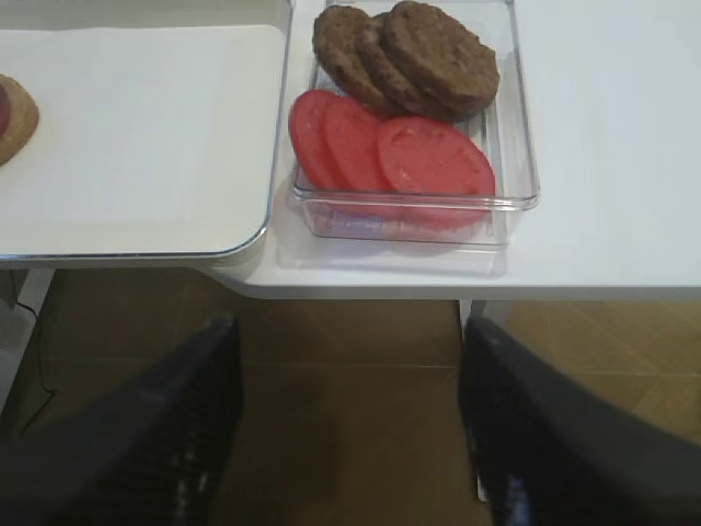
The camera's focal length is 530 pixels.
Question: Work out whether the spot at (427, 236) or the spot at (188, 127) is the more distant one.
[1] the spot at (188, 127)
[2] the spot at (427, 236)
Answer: 1

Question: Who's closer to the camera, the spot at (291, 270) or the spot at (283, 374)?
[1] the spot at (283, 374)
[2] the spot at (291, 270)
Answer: 2

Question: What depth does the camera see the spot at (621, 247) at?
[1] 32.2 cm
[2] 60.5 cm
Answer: 1

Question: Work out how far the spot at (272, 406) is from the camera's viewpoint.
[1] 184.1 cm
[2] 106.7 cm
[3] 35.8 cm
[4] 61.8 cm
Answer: 2

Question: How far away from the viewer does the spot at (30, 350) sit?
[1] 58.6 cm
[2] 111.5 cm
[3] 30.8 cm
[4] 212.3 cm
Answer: 2

